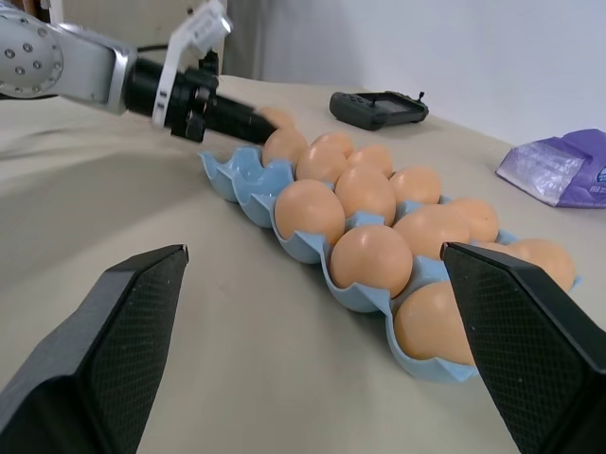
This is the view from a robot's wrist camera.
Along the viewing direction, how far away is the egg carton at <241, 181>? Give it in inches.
11.4
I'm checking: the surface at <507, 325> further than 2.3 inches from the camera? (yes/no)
yes
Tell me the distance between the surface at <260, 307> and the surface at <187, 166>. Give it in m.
0.197
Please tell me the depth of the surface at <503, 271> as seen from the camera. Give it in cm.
7.5
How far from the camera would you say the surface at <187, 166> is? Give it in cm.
35.6
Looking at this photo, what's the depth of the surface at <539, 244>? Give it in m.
0.239
